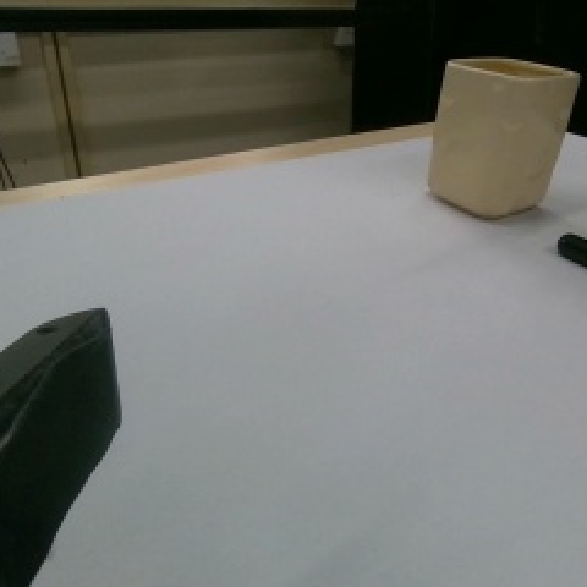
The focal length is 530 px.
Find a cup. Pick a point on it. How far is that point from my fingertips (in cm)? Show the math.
Where the fingertips would meet: at (356, 329), depth ≈ 11.4 cm
Cup: at (507, 96), depth ≈ 37.0 cm
Ahead = object depth − fingertip depth = 37.0 − 11.4 = 25.6 cm
Right of the fingertips ≈ 12.8 cm
Down from the fingertips ≈ -14.6 cm
Straight-line distance = √(ahead² + right² + down²) = √(25.6² + 12.8² + (-14.6)²) = 32.1 cm
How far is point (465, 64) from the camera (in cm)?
42.1
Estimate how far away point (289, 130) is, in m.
1.78
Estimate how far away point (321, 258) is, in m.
0.35
